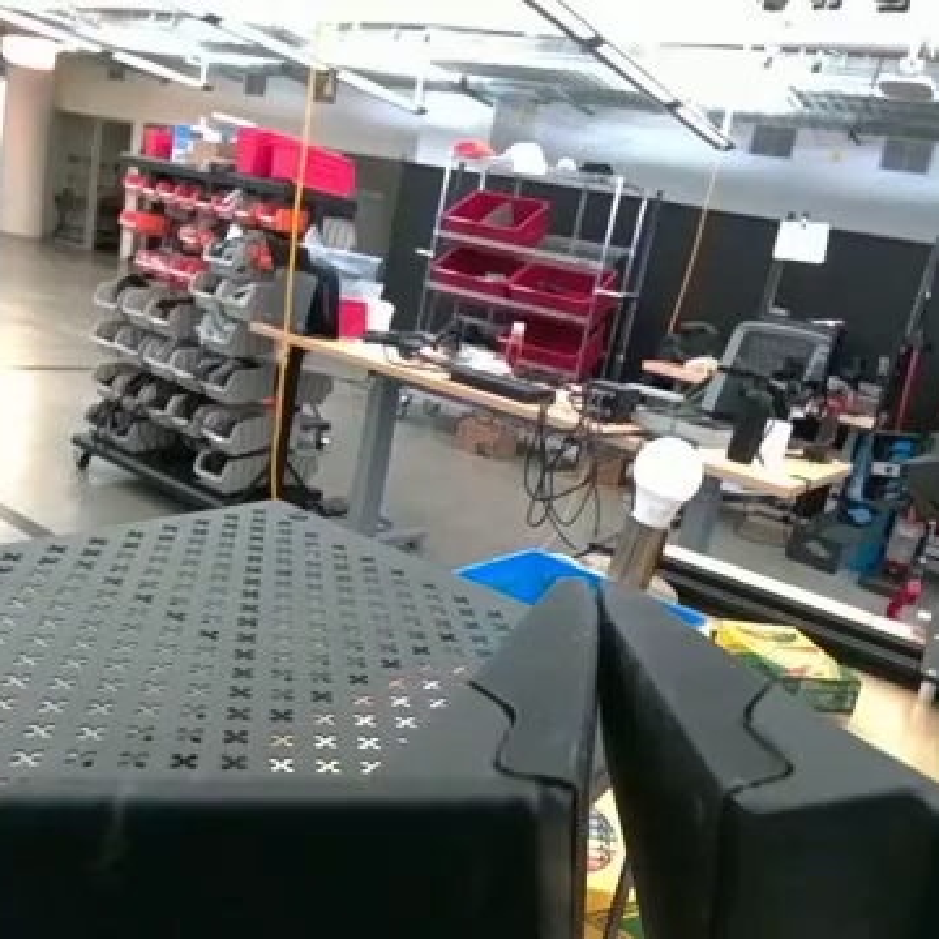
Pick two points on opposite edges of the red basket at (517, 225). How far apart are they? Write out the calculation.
Real span ≈ 59.7 cm
Opposite edges: (450, 209), (546, 225)
Apparent span = √((546 − 450)² + (225 − 209)²) = 97 px
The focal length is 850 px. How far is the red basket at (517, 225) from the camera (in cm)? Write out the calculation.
Distance = focal length × real span / apparent span = 850 × 59.7 / 97 = 523.1 cm
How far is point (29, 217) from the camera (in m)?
5.42
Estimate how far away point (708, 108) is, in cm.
468.2
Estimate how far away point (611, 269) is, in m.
4.79
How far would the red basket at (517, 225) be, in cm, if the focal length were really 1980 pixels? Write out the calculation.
Distance = focal length × real span / apparent span = 1980 × 59.7 / 97 = 1218.6 cm
